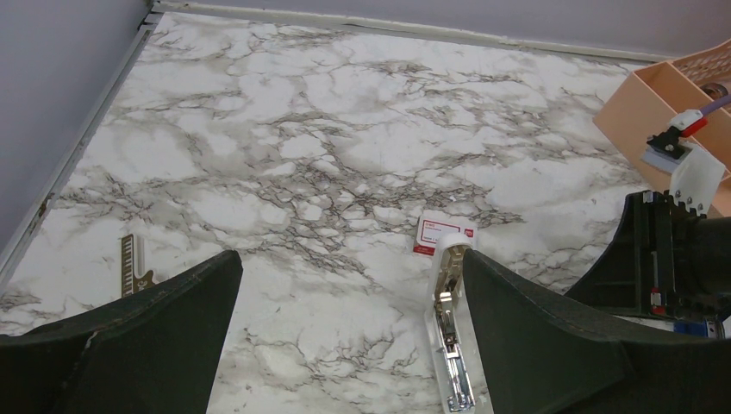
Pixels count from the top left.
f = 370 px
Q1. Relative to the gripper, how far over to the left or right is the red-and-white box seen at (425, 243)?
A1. 7.1 cm right

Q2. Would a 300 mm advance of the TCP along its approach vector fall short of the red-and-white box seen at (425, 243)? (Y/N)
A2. N

